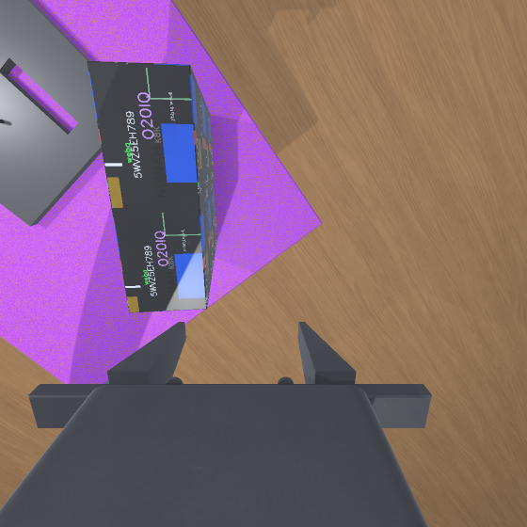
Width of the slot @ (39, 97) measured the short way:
2.1 centimetres
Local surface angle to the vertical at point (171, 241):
90°
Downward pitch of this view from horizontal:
70°
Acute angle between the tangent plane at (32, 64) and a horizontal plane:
0°
